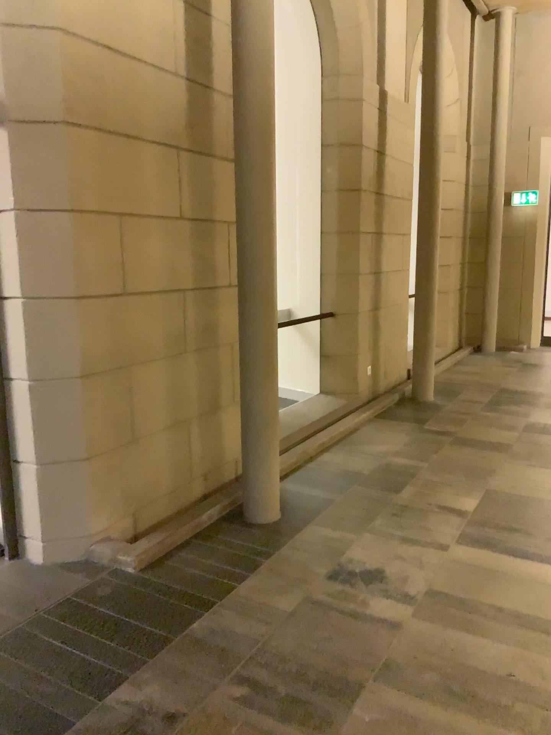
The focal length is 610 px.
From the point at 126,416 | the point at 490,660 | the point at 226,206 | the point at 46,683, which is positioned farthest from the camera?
the point at 226,206

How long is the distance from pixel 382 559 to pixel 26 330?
80.3 inches

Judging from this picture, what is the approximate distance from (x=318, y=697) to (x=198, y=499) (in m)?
1.82

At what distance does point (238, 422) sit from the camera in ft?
11.5

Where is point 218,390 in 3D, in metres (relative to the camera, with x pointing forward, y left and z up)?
(3.86, 0.35, -0.20)

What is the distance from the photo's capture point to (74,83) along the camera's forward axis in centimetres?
280

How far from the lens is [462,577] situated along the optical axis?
2.87 metres

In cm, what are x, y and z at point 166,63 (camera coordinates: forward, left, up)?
(330, 58, 159)

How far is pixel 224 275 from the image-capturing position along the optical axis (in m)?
3.76

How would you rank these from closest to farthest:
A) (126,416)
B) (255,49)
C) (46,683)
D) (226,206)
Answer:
1. (46,683)
2. (255,49)
3. (126,416)
4. (226,206)

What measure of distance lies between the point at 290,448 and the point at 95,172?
2.42 meters

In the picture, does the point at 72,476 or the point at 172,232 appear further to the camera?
the point at 172,232

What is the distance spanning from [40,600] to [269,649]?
1.05 metres

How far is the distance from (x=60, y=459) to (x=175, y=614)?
952mm

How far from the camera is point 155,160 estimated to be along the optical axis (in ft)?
10.8

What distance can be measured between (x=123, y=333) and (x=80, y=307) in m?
0.32

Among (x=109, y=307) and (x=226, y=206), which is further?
(x=226, y=206)

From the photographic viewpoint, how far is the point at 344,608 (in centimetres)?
262

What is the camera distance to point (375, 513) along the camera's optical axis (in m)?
3.56

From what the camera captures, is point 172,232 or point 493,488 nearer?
point 172,232

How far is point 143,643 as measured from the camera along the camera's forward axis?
2.38 meters

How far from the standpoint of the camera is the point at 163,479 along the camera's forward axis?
358 cm

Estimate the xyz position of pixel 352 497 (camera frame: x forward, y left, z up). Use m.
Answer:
(3.81, -0.49, -0.85)
